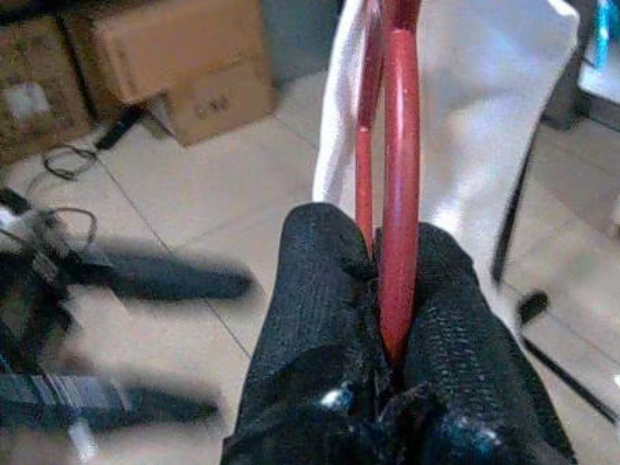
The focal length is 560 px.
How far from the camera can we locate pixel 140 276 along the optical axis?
9.64 inches

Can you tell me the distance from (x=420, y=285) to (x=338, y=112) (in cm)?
8.1

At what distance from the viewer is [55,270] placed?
0.792 ft

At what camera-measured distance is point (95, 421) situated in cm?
18.6

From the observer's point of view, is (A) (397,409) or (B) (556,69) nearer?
(A) (397,409)

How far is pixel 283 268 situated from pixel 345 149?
7.4 centimetres

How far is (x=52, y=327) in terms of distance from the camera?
0.24 meters

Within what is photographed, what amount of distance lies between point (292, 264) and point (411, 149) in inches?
0.90

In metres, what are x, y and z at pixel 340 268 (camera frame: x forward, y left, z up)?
(0.076, -0.004, -0.005)

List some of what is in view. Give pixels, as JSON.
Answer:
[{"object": "red hanger", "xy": [396, 129]}]

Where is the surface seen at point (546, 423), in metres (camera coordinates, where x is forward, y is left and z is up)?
(0.064, -0.027, -0.022)

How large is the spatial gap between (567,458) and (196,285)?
0.20 m

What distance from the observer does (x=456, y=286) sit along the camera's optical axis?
0.234 ft

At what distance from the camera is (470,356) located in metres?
0.06

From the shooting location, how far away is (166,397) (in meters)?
0.19

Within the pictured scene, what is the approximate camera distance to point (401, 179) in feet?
0.22

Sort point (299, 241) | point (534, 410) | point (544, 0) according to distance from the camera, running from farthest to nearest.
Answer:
point (544, 0), point (299, 241), point (534, 410)
